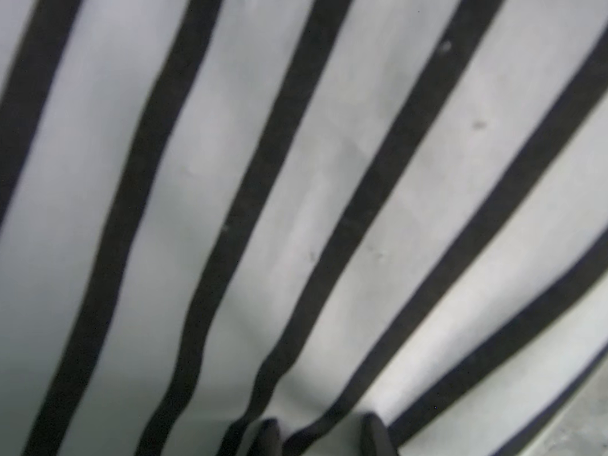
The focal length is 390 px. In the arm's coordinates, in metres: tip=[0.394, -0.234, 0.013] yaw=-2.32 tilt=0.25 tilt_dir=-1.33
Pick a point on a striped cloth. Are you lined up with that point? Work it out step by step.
Striped cloth: at (299, 32)
Going straight down, the gripper lands at: (310, 436)
Offset right in the image ≈ -0.003 m
Offset up in the image ≈ 0.084 m
Image right, in the arm's axes = (cos(yaw), sin(yaw)) = (cos(-2.32), sin(-2.32)) = (-0.681, -0.732)
Image up, in the arm's axes = (-sin(yaw), cos(yaw)) = (0.732, -0.681)
Move = offset right × image right + offset up × image up = -0.003 × (-0.681, -0.732) + 0.084 × (0.732, -0.681) = (0.064, -0.055) m
Target = tip + move = (0.394, -0.234) + (0.064, -0.055) = (0.458, -0.289) m
Distance to move = √(0.064² + (-0.055)²) = 0.084 m
Lined up (within 0.02 m)? 0.084 ≥ 0.02, so no
